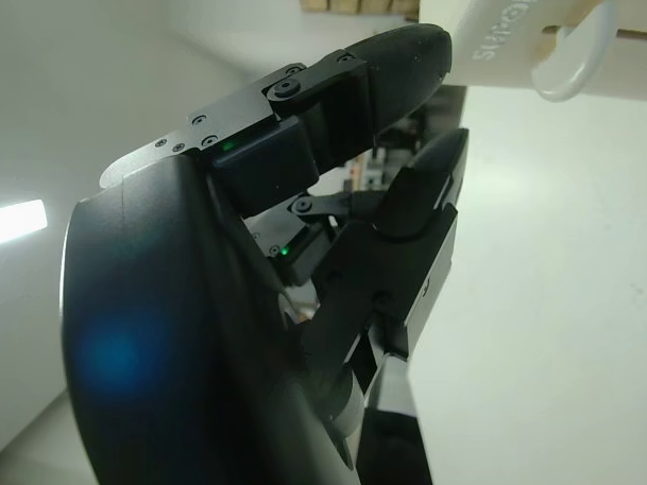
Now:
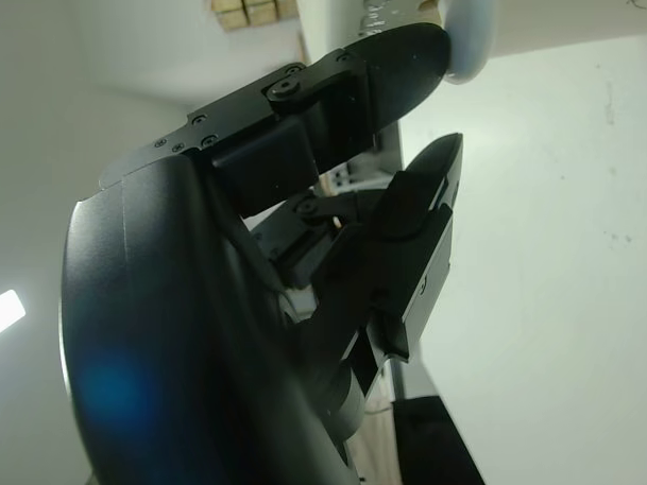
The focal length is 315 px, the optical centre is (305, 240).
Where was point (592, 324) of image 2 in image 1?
[593, 370]
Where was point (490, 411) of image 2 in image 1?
[464, 434]
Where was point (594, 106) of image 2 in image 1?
out of view
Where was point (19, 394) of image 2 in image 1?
[20, 297]
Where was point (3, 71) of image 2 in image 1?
out of view
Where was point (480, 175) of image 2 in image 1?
[526, 209]
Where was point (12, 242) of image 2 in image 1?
[52, 156]
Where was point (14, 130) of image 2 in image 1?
[82, 51]
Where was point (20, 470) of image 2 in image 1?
[1, 368]
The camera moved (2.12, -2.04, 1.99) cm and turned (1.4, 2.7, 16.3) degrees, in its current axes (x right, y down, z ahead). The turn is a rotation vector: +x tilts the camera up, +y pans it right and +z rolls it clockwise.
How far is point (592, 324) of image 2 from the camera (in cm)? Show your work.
Same point in image 1: (593, 370)
Lens distortion: small
With the camera's turn undone = (593, 370) rotated by (-1.4, -2.7, -16.3) degrees = (593, 292)
Parallax in y = 292 - 324 = -32 px
Pixels from centre = 292 - 240 = 52 px
Depth = (focal length · move down - pixels from centre · move ahead) / parallax = (315 · (-2.04) - 52 · 1.99) / (-32) = (-642.6 - 103.48) / (-32) = -746.08 / (-32) = 23.3 cm
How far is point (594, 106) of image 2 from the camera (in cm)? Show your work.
Same point in image 1: out of view, so can't triangulate
Estimated depth ≈ 19.3 cm
